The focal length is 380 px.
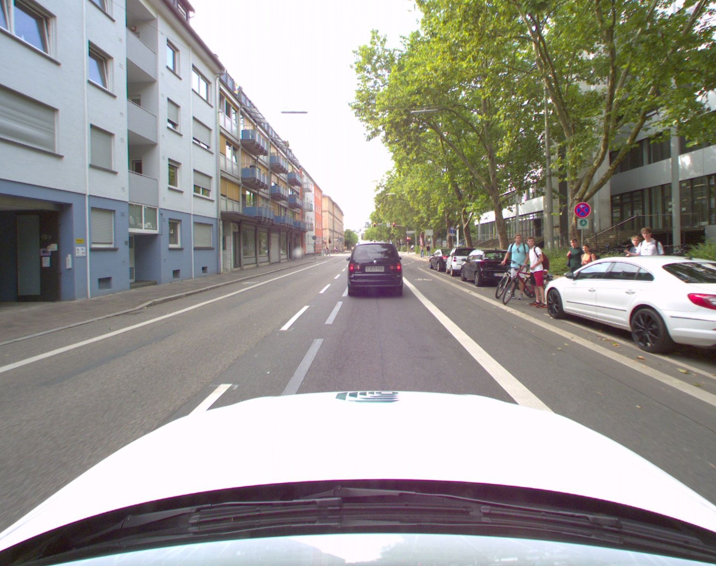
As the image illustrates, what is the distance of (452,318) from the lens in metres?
8.42

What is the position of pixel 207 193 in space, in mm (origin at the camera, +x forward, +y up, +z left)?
(22396, 5246, 8946)

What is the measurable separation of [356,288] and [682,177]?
26.5 meters

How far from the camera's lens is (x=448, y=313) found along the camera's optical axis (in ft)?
29.6

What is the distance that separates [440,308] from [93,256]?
37.7 ft

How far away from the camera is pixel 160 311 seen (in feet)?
35.9

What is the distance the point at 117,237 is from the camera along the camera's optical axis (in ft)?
46.1

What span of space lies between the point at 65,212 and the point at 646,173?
35398 mm

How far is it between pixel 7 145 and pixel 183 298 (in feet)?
21.2

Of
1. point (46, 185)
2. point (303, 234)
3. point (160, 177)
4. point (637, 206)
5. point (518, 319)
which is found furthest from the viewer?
point (303, 234)

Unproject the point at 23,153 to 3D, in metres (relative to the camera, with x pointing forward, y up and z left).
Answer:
(10.17, 3.45, 9.06)

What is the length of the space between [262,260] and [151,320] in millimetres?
24658

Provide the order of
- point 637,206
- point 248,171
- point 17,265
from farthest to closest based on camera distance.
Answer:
point 637,206 > point 248,171 > point 17,265

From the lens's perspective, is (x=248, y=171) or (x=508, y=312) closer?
(x=508, y=312)

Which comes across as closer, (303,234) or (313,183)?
(303,234)

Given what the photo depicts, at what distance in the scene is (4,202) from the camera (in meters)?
10.0

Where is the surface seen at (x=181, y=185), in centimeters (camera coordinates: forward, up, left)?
(1862, 473, 873)

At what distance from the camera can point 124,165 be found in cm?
1430

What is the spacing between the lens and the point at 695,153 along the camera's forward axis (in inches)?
933

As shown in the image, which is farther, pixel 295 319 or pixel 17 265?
pixel 17 265

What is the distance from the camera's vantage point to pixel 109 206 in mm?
13586

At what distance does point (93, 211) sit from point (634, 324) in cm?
1534

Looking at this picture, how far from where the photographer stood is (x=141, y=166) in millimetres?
16630
